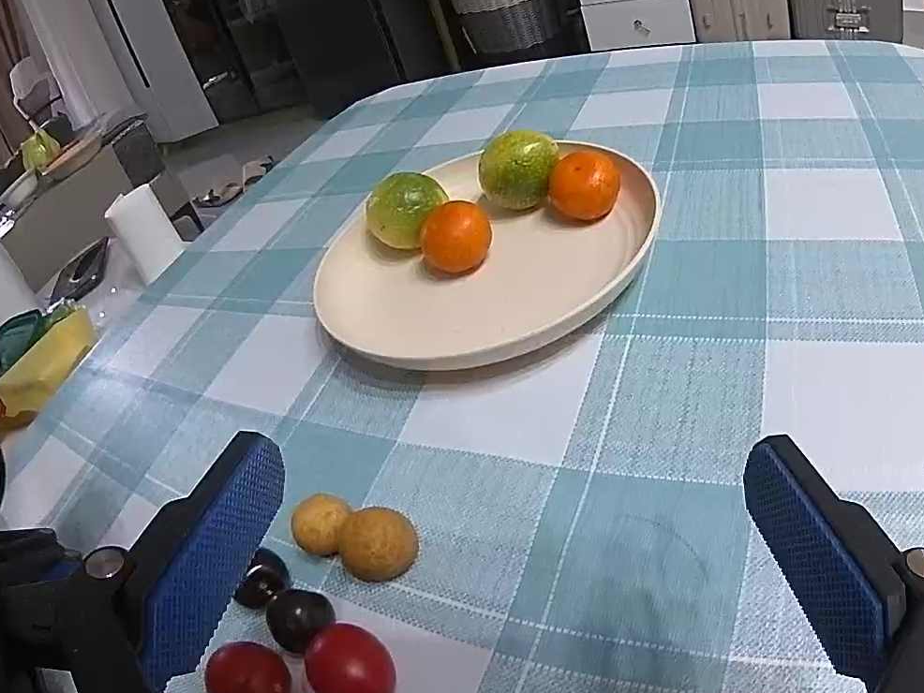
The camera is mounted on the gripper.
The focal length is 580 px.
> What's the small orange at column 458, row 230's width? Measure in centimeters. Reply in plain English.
Something like 3.9 centimetres.
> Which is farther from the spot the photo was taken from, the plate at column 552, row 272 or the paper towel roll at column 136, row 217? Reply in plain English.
The paper towel roll is the farther one.
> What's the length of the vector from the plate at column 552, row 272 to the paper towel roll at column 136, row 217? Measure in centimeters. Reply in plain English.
Estimated: 57.8 centimetres.
